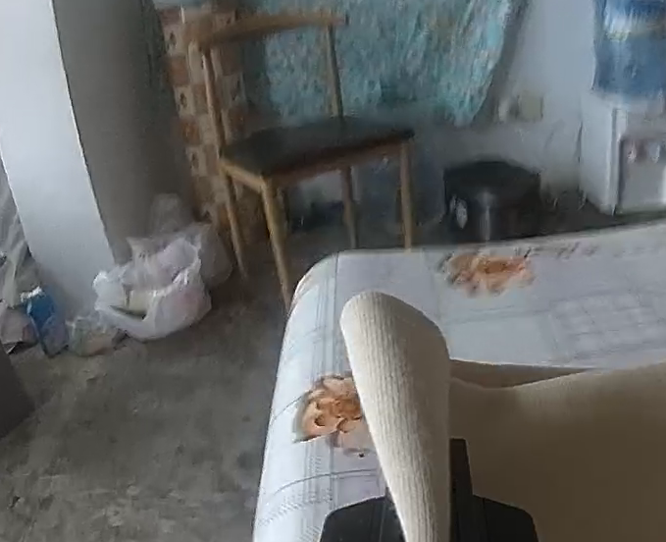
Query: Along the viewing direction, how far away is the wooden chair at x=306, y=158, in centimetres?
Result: 133.1
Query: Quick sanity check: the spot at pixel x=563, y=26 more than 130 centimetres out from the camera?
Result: yes
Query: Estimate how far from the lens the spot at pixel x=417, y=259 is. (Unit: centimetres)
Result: 66.2
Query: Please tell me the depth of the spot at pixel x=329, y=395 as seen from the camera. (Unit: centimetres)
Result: 46.8
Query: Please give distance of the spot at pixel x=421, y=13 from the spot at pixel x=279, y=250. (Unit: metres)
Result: 0.962
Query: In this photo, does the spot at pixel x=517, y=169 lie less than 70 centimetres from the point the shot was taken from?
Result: no
